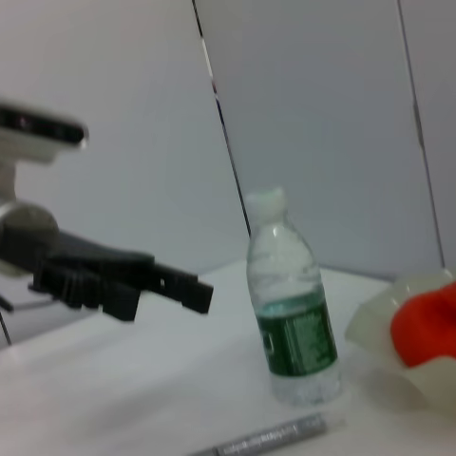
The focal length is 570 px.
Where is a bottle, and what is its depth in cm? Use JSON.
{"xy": [283, 273], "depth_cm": 43.9}
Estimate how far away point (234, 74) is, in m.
0.871
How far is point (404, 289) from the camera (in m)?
0.516
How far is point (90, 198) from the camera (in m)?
0.847
